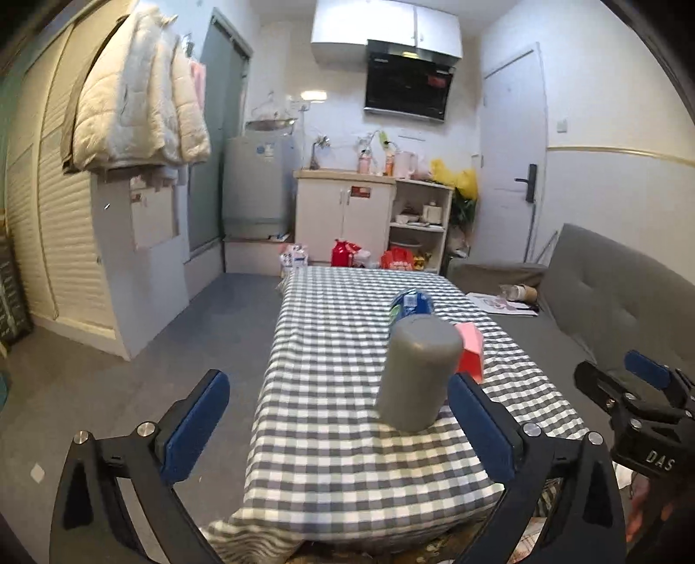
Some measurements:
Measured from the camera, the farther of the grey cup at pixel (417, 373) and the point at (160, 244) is the point at (160, 244).
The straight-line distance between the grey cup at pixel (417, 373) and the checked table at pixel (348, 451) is 0.1 meters.
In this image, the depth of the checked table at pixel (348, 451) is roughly 0.2 meters.
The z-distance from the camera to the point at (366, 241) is 2.0 meters.
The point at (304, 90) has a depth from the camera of 1.8 meters.
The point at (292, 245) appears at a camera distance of 1.9 meters.
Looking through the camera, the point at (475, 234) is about 2.1 meters away.
